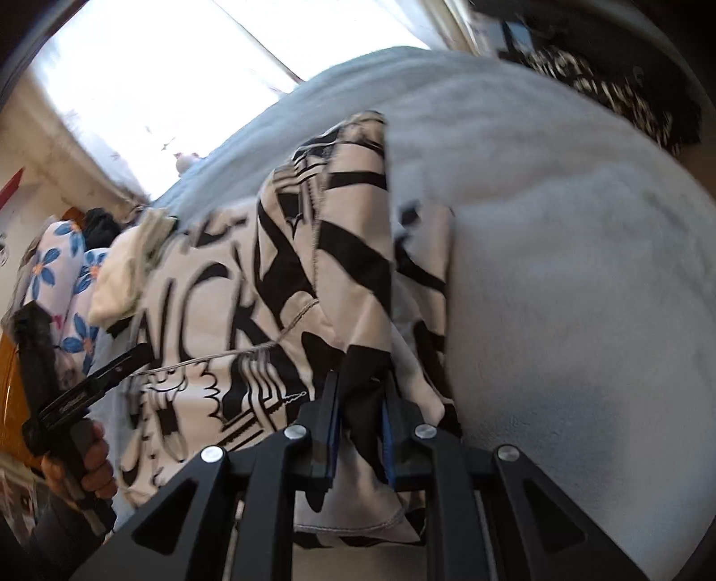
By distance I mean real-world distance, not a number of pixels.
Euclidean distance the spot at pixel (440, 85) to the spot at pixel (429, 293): 44.1 centimeters.
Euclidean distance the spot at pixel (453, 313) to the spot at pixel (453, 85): 43.2 centimeters.
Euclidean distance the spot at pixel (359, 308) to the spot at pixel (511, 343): 9.1 centimeters.
